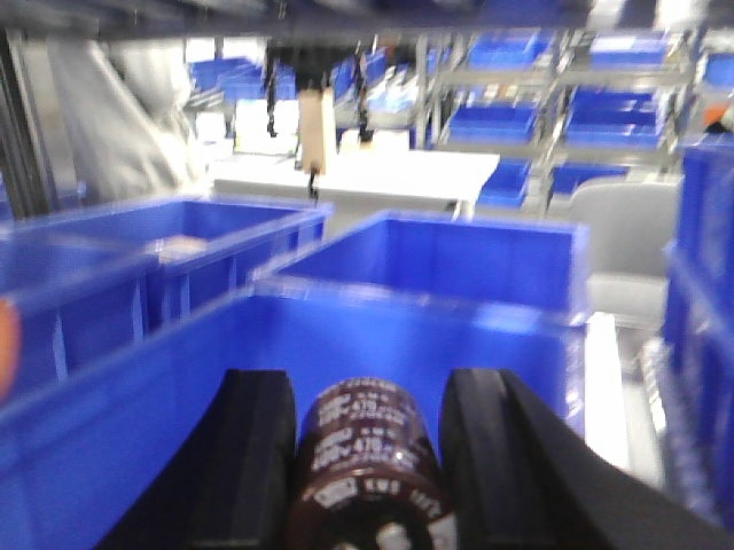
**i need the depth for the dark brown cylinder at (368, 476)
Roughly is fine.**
about 0.10 m

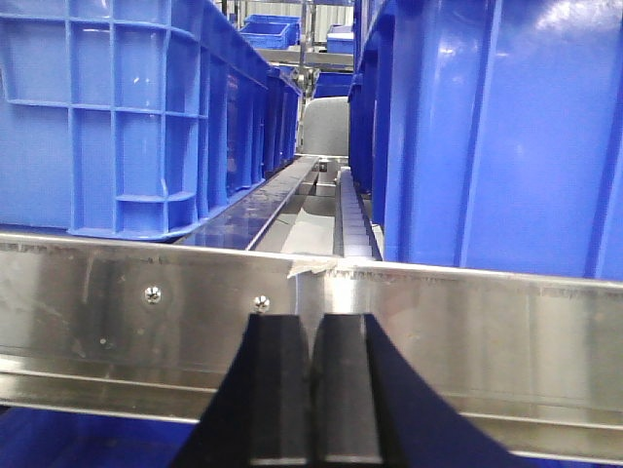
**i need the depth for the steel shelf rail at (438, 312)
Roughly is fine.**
about 0.24 m

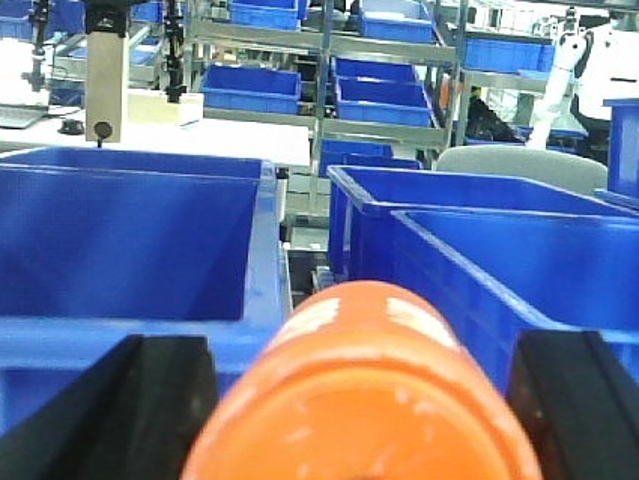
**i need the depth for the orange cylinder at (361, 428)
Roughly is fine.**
about 0.09 m

